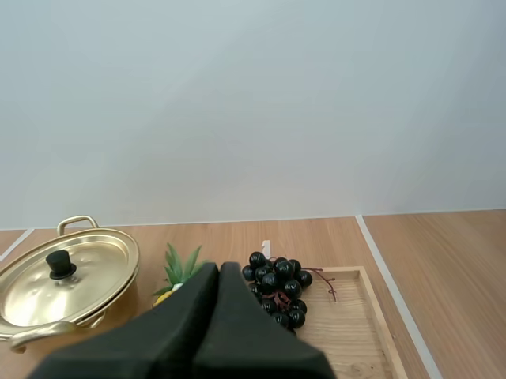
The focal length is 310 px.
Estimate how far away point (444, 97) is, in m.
0.436
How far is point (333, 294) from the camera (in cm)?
37.1
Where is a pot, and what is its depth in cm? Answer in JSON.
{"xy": [69, 290], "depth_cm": 33.3}
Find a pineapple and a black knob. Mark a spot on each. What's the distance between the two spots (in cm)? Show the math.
Pineapple: at (178, 272), depth ≈ 36.9 cm
Black knob: at (58, 260), depth ≈ 34.2 cm
Difference across the image ≈ 13.0 cm
Depth difference = 36.9 - 34.2 = 2.7 cm
Total distance = sqrt(difference across the image^2 + depth difference^2) = sqrt(13.0^2 + 2.7^2) = 13.3 cm
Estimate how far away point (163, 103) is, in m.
0.450
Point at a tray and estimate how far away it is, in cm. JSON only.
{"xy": [346, 328], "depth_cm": 34.4}
